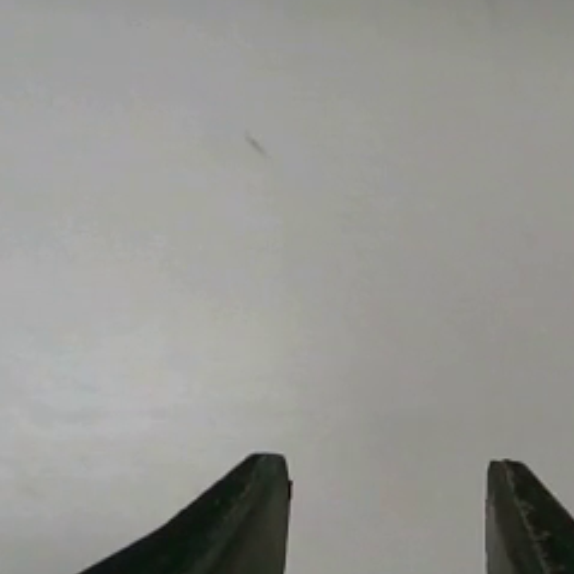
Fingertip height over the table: 27.8 centimeters
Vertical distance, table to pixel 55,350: 0.0 centimeters
